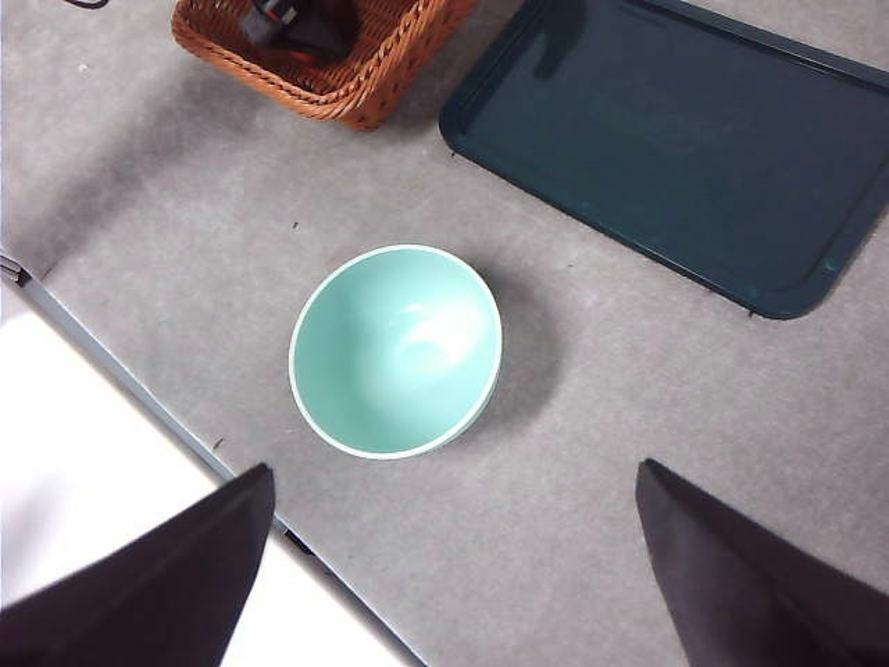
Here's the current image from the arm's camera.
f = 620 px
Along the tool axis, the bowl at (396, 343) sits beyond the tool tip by 256 mm.
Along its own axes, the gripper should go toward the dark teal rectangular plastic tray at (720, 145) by 158 mm to the right and 40 mm up.
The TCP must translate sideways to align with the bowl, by 37 mm to the left.
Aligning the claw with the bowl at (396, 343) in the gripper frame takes 37 mm to the left and 76 mm down.
